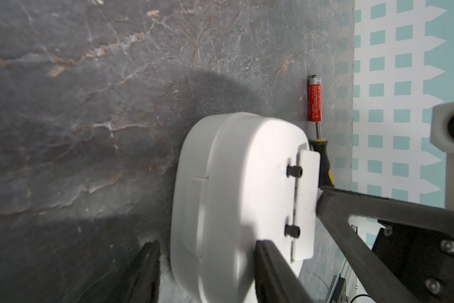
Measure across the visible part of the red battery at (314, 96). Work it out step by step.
Real size ≈ 5.1 cm
Endpoints: (314, 75), (315, 121)
Size in pixels = √((315 - 314)² + (121 - 75)²) = 46 px
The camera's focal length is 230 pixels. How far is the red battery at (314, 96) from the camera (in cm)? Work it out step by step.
Depth = focal length · real size / size in pixels = 230 · 5.1 / 46 = 25.5 cm
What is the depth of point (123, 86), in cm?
9.2
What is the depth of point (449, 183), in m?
0.165
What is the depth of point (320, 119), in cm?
27.3
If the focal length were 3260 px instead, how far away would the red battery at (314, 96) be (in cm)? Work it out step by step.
Depth = focal length · real size / size in pixels = 3260 · 5.1 / 46 = 361.4 cm
